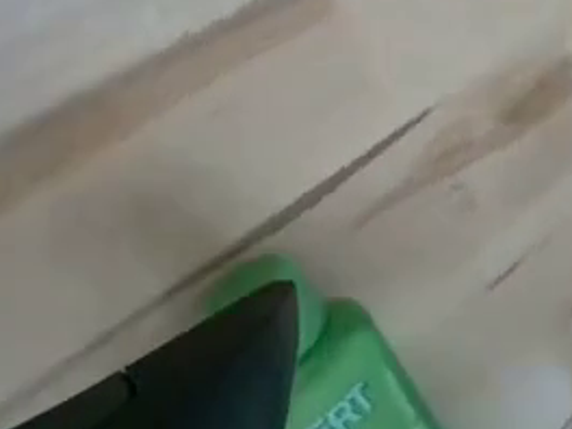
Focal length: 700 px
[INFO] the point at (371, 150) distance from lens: 17.4 centimetres
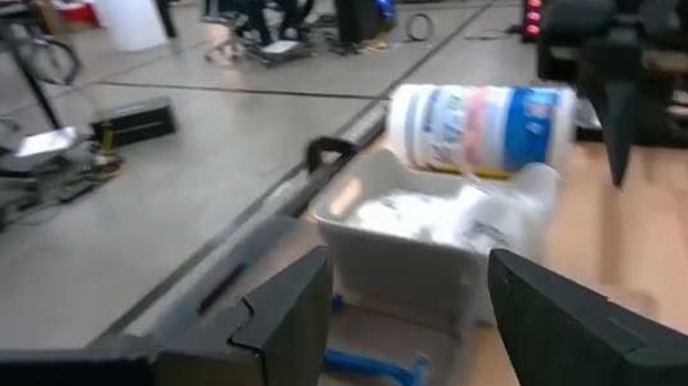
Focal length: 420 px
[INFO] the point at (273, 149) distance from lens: 268.2 centimetres
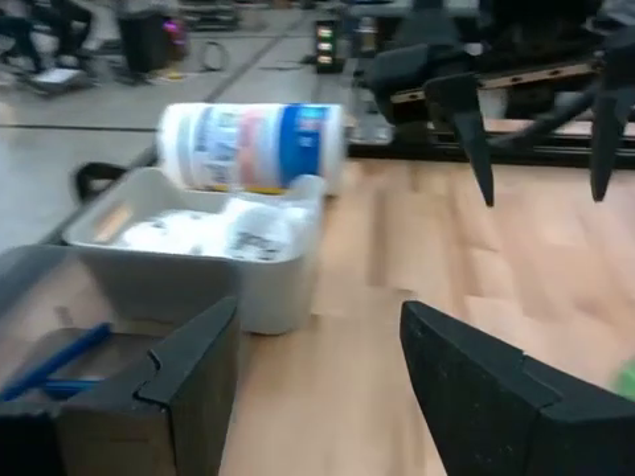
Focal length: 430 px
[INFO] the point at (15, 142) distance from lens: 290.0 centimetres
